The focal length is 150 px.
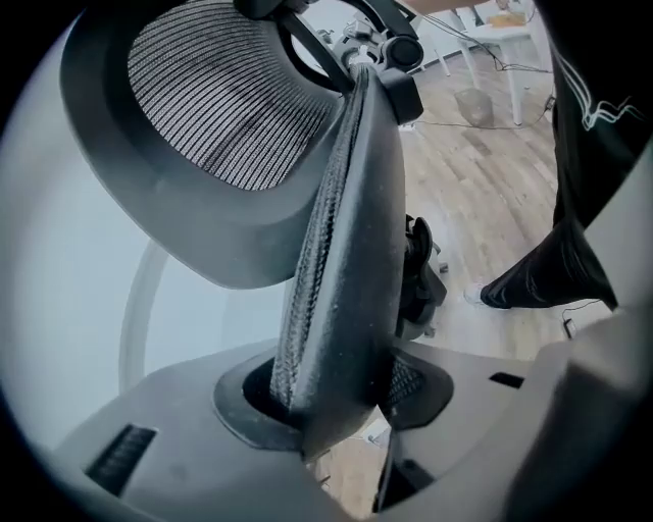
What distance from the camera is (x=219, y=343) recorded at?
96.9cm

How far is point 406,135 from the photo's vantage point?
4.229ft

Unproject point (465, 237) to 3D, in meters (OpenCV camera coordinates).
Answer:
(0.825, -0.140, 0.743)

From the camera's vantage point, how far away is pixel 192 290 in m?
0.934

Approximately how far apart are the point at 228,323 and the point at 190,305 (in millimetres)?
326

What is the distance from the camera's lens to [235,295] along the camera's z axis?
1.124 metres

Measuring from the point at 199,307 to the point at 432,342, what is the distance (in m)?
1.583

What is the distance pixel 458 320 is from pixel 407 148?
155.3 centimetres

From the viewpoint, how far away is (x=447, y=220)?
846 millimetres

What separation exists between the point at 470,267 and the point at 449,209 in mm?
413

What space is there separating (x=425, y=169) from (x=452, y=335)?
1.225 meters

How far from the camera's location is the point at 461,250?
748 mm

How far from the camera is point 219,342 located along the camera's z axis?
97.1cm

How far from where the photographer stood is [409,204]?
1085 mm

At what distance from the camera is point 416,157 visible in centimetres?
113.4

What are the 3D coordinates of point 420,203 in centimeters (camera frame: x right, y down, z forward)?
(68.9, -42.6, 101.5)

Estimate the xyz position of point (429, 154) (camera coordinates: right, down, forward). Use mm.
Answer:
(875, -924, 1047)
